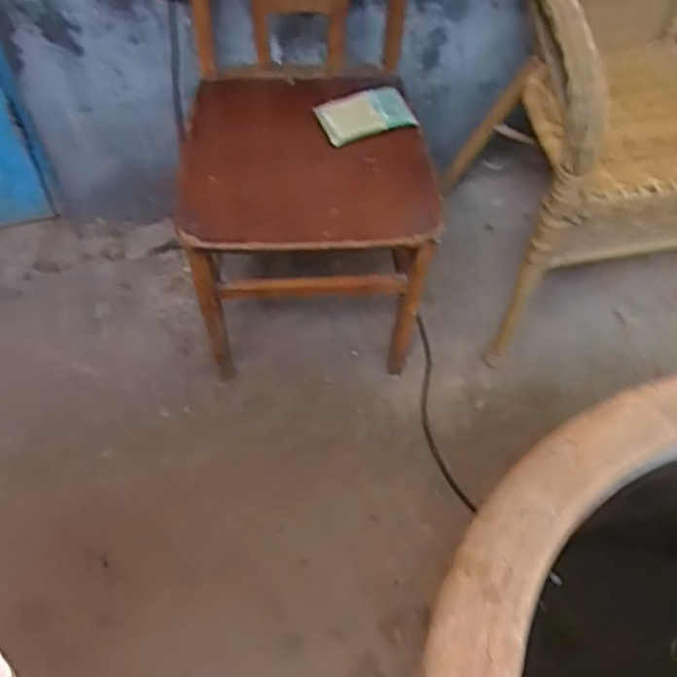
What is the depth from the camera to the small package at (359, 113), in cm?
102.6
